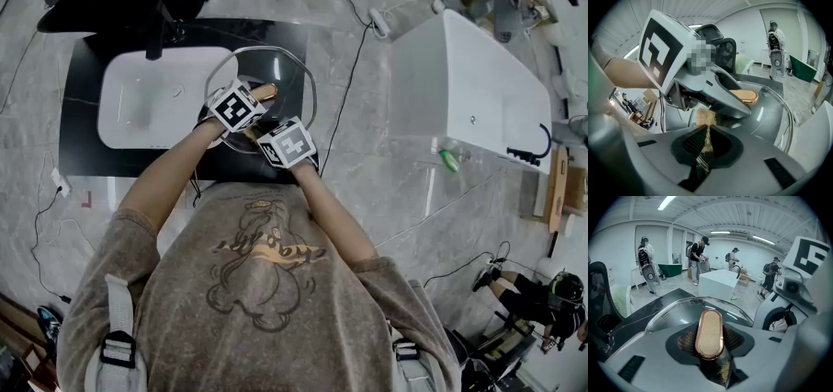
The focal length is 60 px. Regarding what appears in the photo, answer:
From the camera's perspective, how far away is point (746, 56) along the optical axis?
655 millimetres

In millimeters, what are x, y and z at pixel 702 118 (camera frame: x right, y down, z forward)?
(-17, 46, 114)

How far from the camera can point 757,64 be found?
203.1 cm

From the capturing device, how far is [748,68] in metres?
0.654

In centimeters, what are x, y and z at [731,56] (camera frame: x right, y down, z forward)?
(20.3, -39.4, 48.1)

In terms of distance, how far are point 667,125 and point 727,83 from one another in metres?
0.287

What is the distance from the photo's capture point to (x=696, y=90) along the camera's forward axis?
74 millimetres

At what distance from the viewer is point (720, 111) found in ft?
0.338

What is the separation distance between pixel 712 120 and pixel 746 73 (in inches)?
33.90

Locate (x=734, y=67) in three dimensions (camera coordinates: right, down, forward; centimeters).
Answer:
(27.5, -33.2, 59.0)

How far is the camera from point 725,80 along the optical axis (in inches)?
5.25

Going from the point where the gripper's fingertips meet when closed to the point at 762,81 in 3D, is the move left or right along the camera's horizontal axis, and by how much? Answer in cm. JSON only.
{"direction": "right", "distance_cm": 24.7}

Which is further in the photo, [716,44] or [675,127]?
[716,44]

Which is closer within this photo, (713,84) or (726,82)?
(713,84)

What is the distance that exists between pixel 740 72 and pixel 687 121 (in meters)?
0.824

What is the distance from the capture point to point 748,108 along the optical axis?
10.9 cm

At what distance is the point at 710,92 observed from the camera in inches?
3.28

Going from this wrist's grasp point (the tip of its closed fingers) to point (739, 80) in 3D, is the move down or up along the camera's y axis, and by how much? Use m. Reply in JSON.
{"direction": "up", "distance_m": 0.137}

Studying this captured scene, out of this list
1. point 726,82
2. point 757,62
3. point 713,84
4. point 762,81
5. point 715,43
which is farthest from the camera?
point 757,62

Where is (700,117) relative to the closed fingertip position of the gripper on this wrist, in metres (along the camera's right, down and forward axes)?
(-0.015, -0.009, 0.011)

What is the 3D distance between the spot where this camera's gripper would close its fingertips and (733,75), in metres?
0.318

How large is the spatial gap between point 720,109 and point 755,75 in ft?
7.023

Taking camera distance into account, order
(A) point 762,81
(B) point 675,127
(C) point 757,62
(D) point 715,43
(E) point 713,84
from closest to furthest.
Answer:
1. (E) point 713,84
2. (B) point 675,127
3. (A) point 762,81
4. (D) point 715,43
5. (C) point 757,62

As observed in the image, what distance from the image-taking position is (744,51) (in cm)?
204.7

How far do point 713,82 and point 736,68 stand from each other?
78.7 cm

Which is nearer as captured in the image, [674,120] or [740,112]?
[740,112]

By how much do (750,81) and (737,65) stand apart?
58.7 cm
